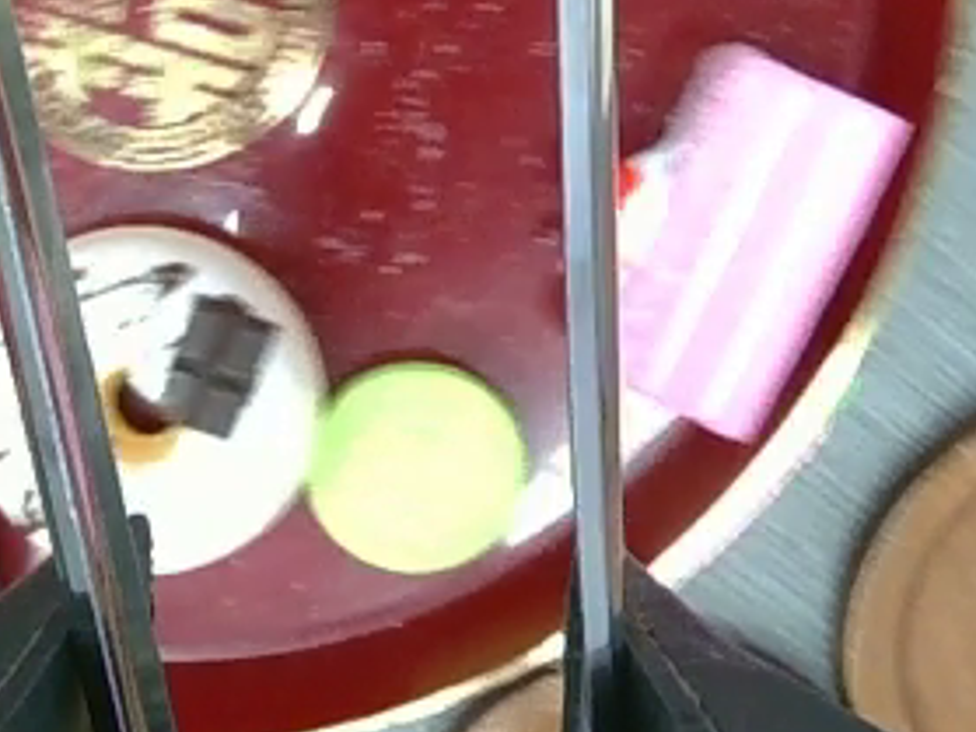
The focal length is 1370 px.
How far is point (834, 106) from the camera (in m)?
0.243
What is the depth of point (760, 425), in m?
0.262
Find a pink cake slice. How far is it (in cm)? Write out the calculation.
Pixel: (767, 176)
Opposite edges: (653, 397), (811, 81)
Size in the image = √((811 - 653)² + (397 - 81)²) = 353 px
True size ≈ 6.3 cm
Distance = focal length × true size / size in the image = 1370 × 6.3 / 353 = 24.5 cm
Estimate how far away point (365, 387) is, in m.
0.274
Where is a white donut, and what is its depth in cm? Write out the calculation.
Pixel: (208, 492)
Opposite edges: (174, 229), (250, 539)
Size in the image = √((250 - 174)² + (539 - 229)²) = 319 px
True size ≈ 6.0 cm
Distance = focal length × true size / size in the image = 1370 × 6.0 / 319 = 25.8 cm
